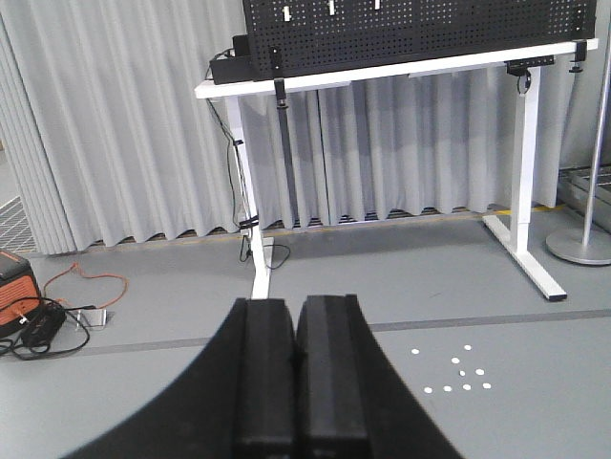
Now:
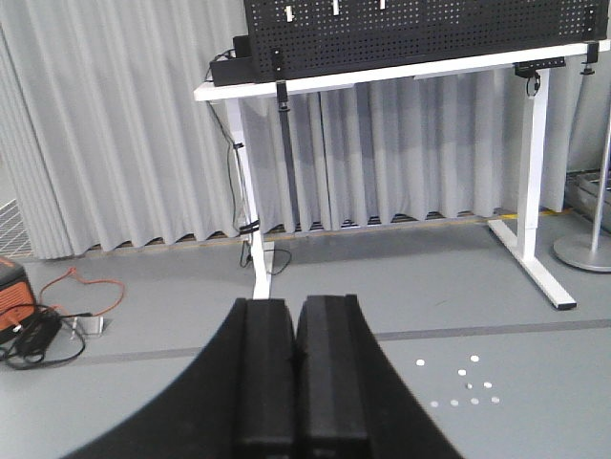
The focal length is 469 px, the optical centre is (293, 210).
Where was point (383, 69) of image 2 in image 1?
[378, 67]
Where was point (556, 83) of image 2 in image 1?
[547, 82]
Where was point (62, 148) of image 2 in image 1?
[65, 146]
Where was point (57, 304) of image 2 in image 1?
[62, 297]
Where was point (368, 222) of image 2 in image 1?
[366, 218]
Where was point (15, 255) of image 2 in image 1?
[19, 251]
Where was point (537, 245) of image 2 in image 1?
[529, 239]
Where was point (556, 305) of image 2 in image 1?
[547, 296]
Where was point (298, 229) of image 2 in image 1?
[297, 225]
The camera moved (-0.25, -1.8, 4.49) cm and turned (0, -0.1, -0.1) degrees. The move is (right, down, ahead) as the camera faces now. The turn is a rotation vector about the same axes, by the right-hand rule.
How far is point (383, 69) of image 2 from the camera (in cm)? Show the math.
Match in image 1: (378, 67)
Lens distortion: small
With the camera's turn undone = (378, 67) rotated by (0, 0.1, 0.1) degrees = (379, 67)
Shift in x = 379 - 383 = -4 px, too small to triangulate
Depth ≈ 132.1 cm
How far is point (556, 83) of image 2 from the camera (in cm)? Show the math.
Match in image 1: (547, 82)
Lens distortion: small
With the camera's turn undone = (547, 82) rotated by (0, 0.1, 0.1) degrees = (548, 82)
Shift in x = 548 - 556 = -8 px, too small to triangulate
Depth ≈ 198.3 cm
